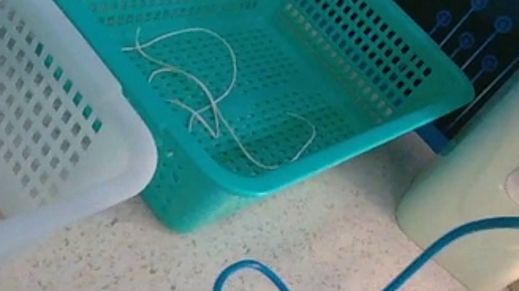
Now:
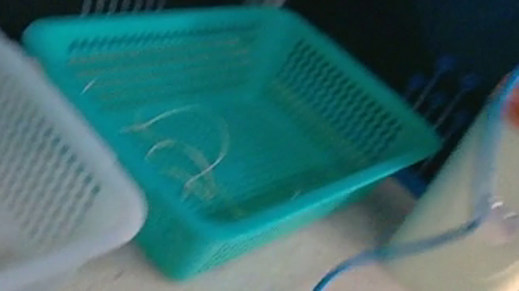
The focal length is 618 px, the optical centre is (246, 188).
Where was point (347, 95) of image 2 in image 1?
[371, 29]
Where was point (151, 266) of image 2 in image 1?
[152, 211]
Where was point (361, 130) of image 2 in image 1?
[384, 69]
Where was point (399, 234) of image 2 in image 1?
[419, 190]
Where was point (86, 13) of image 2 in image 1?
out of view
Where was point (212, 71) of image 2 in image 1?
out of view
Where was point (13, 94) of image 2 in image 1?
out of view
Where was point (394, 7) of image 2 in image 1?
out of view
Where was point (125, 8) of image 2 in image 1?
out of view
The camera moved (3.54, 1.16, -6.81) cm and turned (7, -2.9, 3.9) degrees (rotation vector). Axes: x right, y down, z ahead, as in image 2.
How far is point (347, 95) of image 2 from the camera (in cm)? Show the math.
In image 1: (371, 29)
Lens distortion: small
With the camera's turn undone = (371, 29) rotated by (-7, 2.9, -3.9) degrees = (392, 97)
Parallax in x = 392 - 347 = 45 px
Pixels from centre = 392 - 246 = 146 px
Depth = (focal length * move right - pixels from centre * move ahead) / parallax = (618 * 3.54 - 146 * (-6.81)) / 45 = (2187.72 - (-994.26)) / 45 = 3181.98 / 45 = 70.7 cm
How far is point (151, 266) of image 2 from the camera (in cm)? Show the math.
In image 1: (152, 211)
Lens distortion: small
With the camera's turn undone = (152, 211) rotated by (-7, 2.9, -3.9) degrees = (187, 292)
Parallax in x = 187 - 151 = 36 px
Pixels from centre = 187 - 246 = -59 px
Depth = (focal length * move right - pixels from centre * move ahead) / parallax = (618 * 3.54 - (-59) * (-6.81)) / 36 = (2187.72 - 401.79) / 36 = 1785.93 / 36 = 49.6 cm
